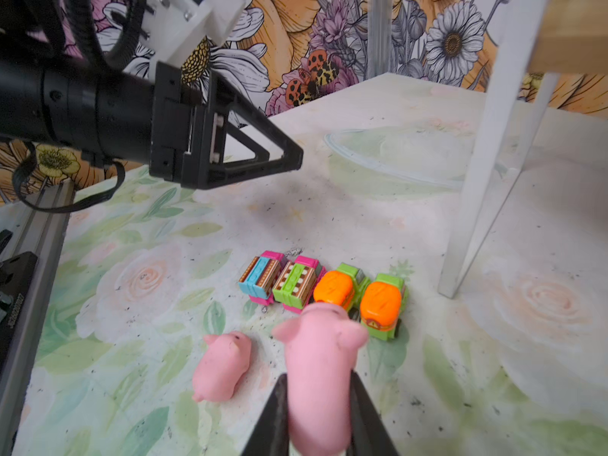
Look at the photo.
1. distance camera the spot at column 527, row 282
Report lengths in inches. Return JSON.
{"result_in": 7.7}
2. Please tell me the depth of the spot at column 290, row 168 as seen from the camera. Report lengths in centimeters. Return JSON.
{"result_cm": 20.2}
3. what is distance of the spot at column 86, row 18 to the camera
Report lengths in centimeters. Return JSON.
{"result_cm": 13.4}
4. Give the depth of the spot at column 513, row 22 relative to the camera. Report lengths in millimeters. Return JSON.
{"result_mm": 96}
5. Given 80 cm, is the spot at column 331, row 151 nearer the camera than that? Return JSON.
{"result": true}
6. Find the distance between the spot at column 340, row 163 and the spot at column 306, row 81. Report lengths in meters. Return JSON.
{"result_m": 0.344}
